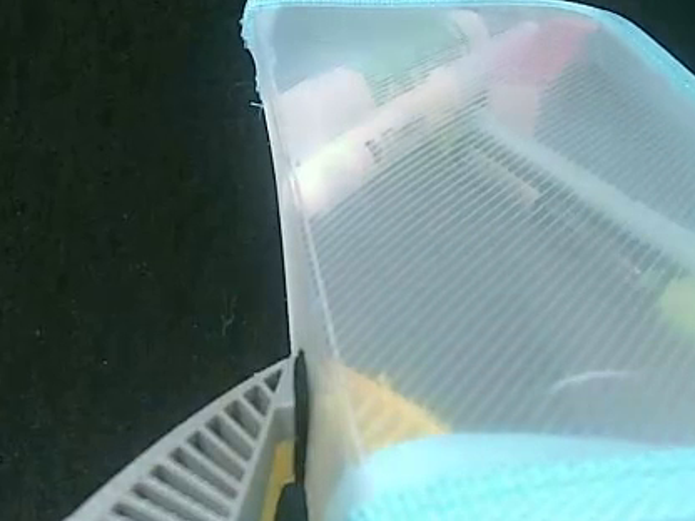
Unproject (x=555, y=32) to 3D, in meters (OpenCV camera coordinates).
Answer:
(0.074, -0.081, 0.268)

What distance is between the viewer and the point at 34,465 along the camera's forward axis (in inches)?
9.86

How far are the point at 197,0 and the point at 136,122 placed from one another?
4.8 centimetres

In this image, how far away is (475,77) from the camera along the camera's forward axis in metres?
0.260

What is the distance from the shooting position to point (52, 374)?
0.254 metres

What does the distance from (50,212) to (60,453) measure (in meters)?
0.079

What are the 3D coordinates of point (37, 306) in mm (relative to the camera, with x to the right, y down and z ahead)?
(-102, 15, 256)

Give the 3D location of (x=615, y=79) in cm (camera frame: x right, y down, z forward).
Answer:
(9.3, -6.3, 26.2)

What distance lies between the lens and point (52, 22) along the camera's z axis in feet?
0.874

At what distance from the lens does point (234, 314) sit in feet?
0.847

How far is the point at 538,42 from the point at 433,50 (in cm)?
3.8

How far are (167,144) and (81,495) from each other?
119mm

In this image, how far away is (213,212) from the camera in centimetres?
26.1

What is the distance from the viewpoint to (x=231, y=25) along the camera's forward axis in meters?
0.269

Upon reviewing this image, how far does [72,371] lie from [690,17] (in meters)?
0.251

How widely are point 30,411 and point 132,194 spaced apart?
7.8cm

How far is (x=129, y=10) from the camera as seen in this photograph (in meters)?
0.268

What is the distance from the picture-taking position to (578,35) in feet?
0.885
